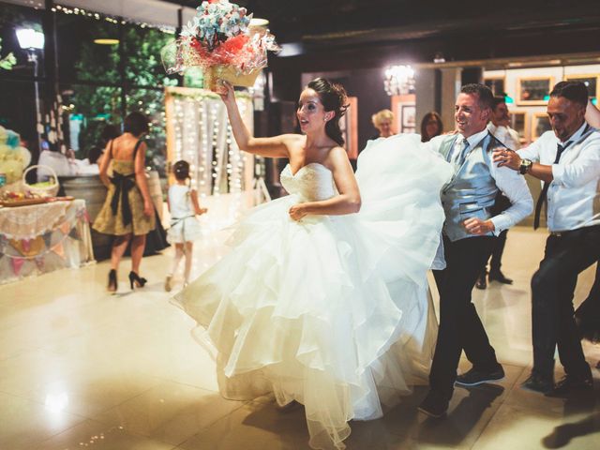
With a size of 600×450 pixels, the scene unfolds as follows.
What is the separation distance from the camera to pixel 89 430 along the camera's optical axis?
10.2 feet

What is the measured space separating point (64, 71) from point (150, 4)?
1793 millimetres

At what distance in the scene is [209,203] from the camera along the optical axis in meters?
10.1

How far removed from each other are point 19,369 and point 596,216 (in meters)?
3.55

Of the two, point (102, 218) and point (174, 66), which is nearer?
point (174, 66)

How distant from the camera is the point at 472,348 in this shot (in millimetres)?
3588

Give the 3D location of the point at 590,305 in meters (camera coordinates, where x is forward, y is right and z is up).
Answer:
(3.73, 1.72, -0.48)

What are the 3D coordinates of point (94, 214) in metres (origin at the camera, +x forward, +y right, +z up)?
(7.48, -2.45, 0.13)

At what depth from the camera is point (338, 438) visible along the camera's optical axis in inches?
108

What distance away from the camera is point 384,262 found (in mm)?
3109

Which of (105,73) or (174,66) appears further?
(105,73)

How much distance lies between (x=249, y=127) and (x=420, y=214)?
26.8ft

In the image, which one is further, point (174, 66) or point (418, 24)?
point (418, 24)

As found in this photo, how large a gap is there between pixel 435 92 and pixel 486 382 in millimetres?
8518

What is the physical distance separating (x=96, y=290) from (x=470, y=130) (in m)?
4.14

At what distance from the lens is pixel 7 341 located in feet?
14.9

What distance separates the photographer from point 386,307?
296cm

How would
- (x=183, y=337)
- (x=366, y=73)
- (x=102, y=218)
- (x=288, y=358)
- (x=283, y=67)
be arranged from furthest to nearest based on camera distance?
(x=366, y=73) > (x=283, y=67) > (x=102, y=218) > (x=183, y=337) > (x=288, y=358)

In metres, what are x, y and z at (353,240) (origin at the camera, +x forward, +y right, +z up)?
(3.12, 0.27, -0.08)

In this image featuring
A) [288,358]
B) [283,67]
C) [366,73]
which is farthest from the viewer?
[366,73]

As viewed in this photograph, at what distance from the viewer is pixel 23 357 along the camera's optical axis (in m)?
4.19

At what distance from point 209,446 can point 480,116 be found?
2089 mm

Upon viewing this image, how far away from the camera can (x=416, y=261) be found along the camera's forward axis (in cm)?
312
